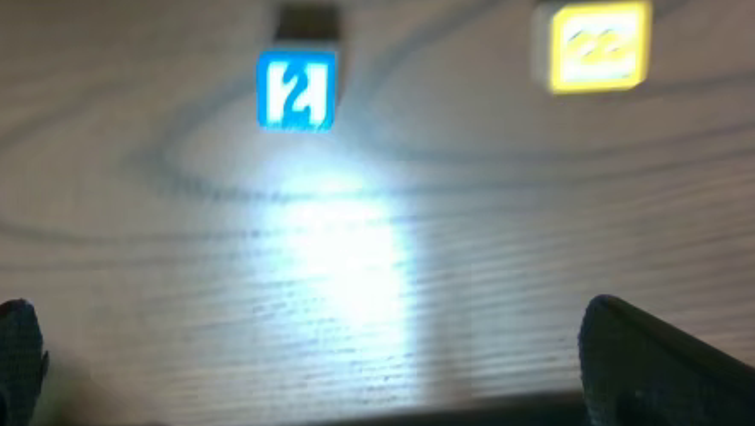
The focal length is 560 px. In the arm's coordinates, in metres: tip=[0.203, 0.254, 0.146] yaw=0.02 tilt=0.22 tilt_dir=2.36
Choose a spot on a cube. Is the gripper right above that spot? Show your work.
Cube: at (590, 57)
Spot straight below the gripper: (358, 121)
Gap right in the image ≈ 0.082 m
Gap up in the image ≈ 0.034 m
Image right, in the arm's axes = (cos(yaw), sin(yaw)) = (cos(0.02), sin(0.02)) = (1.000, 0.020)
Image up, in the arm's axes = (-sin(yaw), cos(yaw)) = (-0.020, 1.000)
Move = gap right · image right + gap up · image up = 0.082 · (1.000, 0.020) + 0.034 · (-0.020, 1.000) = (0.081, 0.036) m
Goal = tip + move = (0.203, 0.254) + (0.081, 0.036) = (0.284, 0.290) m
Length of the move = √(0.081² + 0.036²) = 0.089 m
Lined up (within 0.02 m)? 0.089 ≥ 0.02, so no
